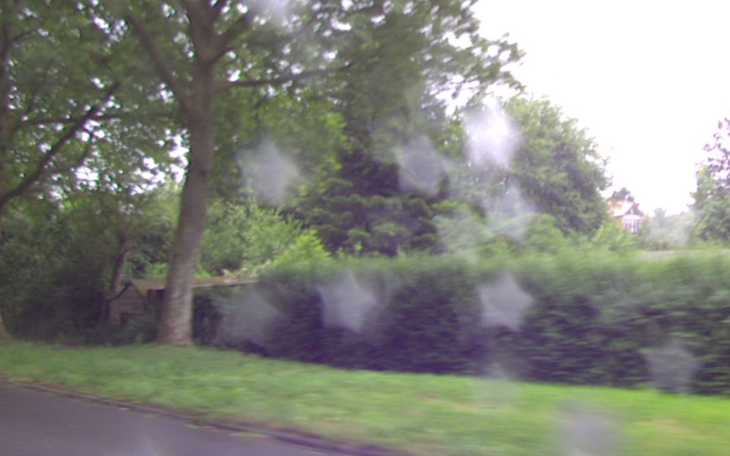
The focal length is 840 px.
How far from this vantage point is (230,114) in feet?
82.2

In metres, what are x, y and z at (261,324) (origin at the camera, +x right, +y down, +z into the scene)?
(-2.75, 2.62, 23.93)

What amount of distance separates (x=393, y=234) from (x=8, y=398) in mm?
33438

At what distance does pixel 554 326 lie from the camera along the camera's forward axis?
15.8 meters

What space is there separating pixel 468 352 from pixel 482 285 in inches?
57.6

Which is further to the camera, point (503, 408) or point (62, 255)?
point (62, 255)

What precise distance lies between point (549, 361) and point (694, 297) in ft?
10.5

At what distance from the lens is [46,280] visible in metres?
38.0

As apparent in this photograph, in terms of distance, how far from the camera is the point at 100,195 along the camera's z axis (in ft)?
146

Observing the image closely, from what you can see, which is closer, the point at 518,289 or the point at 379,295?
the point at 518,289

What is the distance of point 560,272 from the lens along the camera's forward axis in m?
17.0

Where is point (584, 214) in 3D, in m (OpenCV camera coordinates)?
(20.67, -1.32, 77.61)

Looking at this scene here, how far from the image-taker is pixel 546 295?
16256mm

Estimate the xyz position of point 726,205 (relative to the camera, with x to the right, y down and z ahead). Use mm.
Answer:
(23587, -1525, 52424)

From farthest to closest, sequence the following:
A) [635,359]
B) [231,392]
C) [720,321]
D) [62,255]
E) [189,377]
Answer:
[62,255] > [635,359] > [720,321] > [189,377] > [231,392]

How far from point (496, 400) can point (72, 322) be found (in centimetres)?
3138

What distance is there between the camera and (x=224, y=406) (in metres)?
9.79

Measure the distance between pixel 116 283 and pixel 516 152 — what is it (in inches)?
1811

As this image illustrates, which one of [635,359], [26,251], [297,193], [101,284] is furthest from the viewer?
[26,251]

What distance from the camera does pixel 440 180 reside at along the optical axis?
163ft

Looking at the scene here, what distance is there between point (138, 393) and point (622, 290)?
27.8 feet

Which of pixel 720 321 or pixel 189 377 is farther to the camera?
pixel 720 321

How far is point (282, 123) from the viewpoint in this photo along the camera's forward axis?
974 inches
